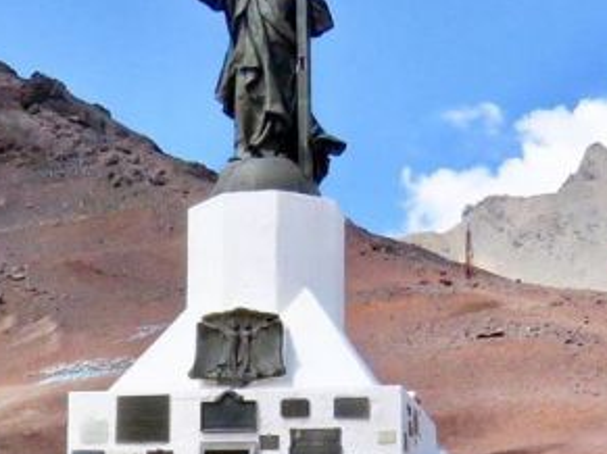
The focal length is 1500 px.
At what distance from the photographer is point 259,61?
1911cm

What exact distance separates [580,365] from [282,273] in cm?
1247

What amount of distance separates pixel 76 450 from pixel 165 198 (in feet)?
137

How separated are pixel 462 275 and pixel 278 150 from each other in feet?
104

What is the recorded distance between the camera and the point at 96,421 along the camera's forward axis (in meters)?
17.2

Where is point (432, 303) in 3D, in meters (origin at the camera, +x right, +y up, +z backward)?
(3.26, -1.92, -38.61)

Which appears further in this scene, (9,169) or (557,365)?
(9,169)

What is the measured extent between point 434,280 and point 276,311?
28.2 metres

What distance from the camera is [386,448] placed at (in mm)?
16226

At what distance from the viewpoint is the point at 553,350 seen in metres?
30.3

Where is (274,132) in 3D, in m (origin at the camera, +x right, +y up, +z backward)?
(-0.37, 1.19, -18.86)

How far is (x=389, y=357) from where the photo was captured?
31903 millimetres

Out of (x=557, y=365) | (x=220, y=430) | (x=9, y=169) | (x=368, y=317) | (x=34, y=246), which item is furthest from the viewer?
(x=9, y=169)

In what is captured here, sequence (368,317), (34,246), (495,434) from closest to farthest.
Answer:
(495,434), (368,317), (34,246)

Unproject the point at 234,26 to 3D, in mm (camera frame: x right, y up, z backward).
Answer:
(-899, 2636, -19557)

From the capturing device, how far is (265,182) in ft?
59.4

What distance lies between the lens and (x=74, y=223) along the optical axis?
56.6 metres

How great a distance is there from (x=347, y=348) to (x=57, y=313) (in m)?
29.2

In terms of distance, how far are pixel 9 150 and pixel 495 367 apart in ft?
139

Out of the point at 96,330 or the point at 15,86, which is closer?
the point at 96,330

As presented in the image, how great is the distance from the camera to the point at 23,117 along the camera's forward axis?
71.6 m

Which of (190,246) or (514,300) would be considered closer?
(190,246)

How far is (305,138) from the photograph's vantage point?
1897 centimetres
